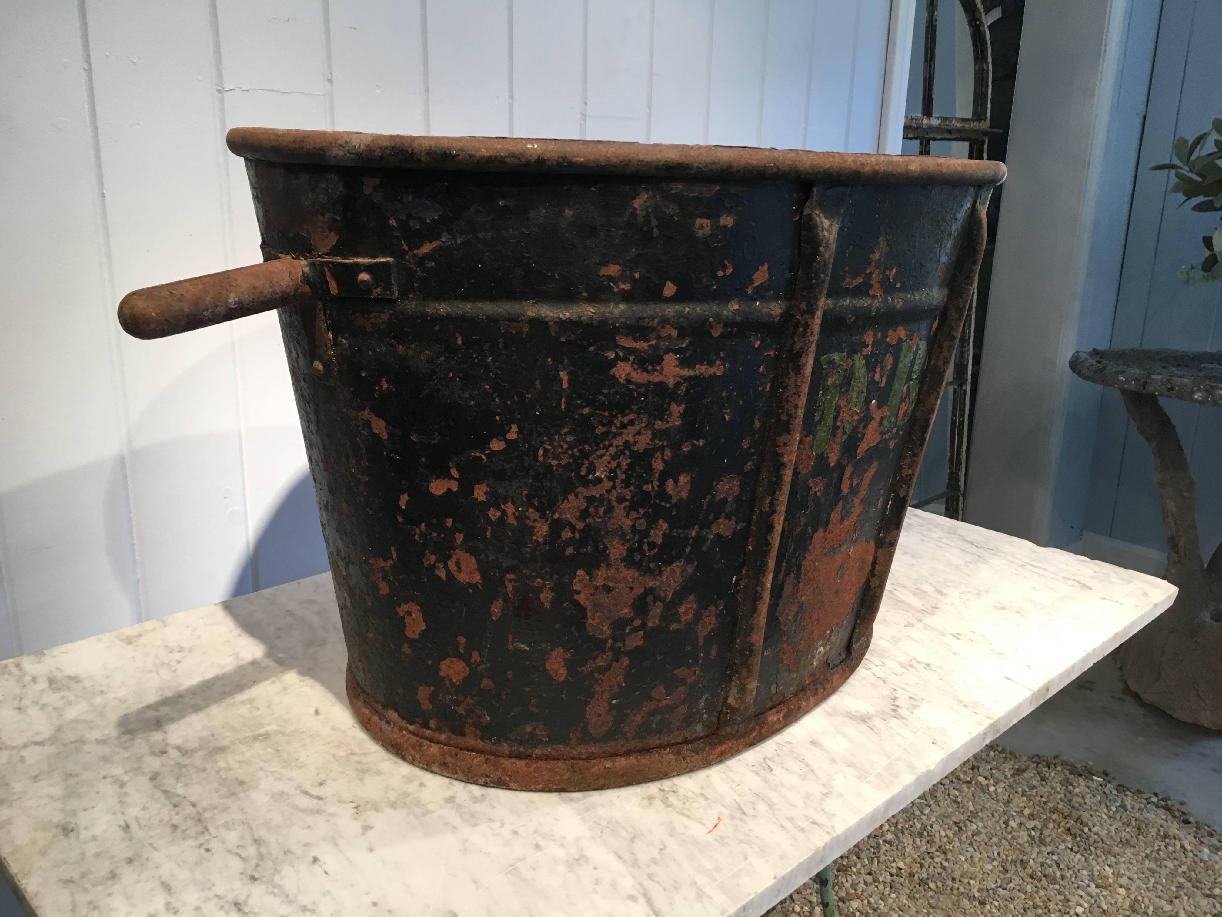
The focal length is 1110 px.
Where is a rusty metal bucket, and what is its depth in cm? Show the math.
Position in the image: (602, 428)
Endpoints: (120, 318), (926, 434)
Size in pixels = sqrt((926 - 120)^2 + (434 - 318)^2) = 814 px
True size ≈ 58.5 cm
Distance = focal length * true size / size in pixels = 1110 * 58.5 / 814 = 79.8 cm
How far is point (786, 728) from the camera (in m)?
0.95
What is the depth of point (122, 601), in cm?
120.9
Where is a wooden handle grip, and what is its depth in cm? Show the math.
Position in the image: (212, 300)
Endpoints: (119, 319), (302, 280)
Size in pixels = sqrt((302 - 119)^2 + (319 - 280)^2) = 187 px
True size ≈ 12.0 cm
Distance = focal length * true size / size in pixels = 1110 * 12.0 / 187 = 71.2 cm
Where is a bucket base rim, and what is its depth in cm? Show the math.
Position in the image: (590, 766)
Endpoints: (389, 751), (854, 670)
Size in pixels = sqrt((854 - 389)^2 + (751 - 670)^2) = 472 px
True size ≈ 37.3 cm
Distance = focal length * true size / size in pixels = 1110 * 37.3 / 472 = 87.7 cm
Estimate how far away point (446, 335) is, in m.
0.75
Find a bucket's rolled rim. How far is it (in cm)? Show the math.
Position in the image: (599, 158)
Endpoints: (226, 139), (1002, 176)
Size in pixels = sqrt((1002 - 226)^2 + (176 - 139)^2) = 777 px
True size ≈ 49.4 cm
Distance = focal length * true size / size in pixels = 1110 * 49.4 / 777 = 70.6 cm
